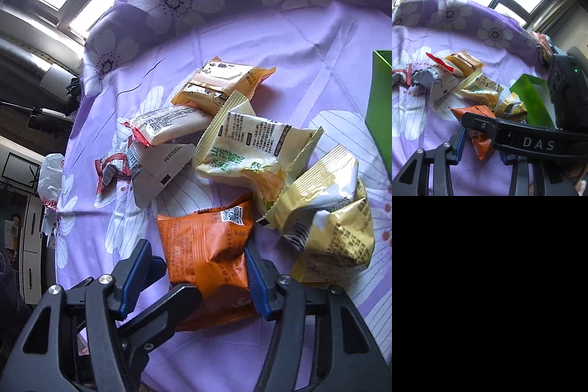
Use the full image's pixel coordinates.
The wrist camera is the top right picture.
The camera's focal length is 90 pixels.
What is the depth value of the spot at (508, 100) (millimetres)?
180
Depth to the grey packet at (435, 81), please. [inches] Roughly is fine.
5
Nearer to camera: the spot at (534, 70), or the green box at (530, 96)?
green box at (530, 96)
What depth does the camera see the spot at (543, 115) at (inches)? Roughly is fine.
8
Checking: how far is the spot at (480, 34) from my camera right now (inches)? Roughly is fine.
17
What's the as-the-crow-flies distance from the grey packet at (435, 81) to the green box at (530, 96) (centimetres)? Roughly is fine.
21
